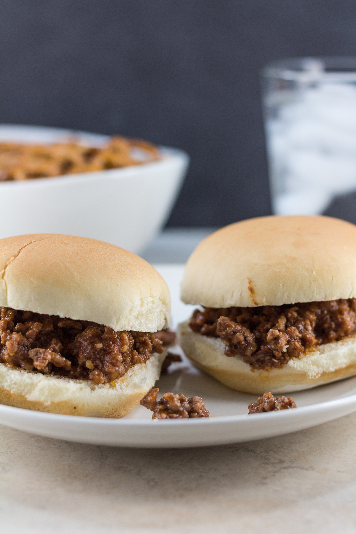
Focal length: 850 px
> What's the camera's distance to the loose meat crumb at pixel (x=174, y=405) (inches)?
The camera is 14.5 inches from the loose meat crumb at pixel (x=174, y=405).
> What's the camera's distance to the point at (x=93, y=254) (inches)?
The camera is 15.5 inches from the point at (x=93, y=254).
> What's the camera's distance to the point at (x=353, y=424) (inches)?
The camera is 15.4 inches from the point at (x=353, y=424).
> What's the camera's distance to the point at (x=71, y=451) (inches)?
The camera is 14.3 inches from the point at (x=71, y=451).
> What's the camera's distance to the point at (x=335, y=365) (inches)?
The camera is 16.4 inches from the point at (x=335, y=365).
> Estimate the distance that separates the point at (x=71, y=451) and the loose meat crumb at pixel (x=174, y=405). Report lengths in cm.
My estimate is 4.8 centimetres.
